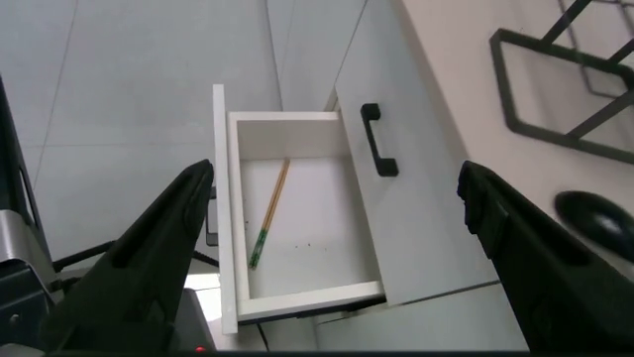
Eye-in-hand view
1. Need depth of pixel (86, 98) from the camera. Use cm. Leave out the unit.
107.0
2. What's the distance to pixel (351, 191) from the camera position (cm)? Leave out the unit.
66.9
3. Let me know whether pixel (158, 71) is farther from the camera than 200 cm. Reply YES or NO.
NO.
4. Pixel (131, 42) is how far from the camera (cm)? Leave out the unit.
119.0
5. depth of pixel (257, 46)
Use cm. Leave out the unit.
124.2
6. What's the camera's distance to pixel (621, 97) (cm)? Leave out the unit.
22.4
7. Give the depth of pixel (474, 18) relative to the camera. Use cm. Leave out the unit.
32.1
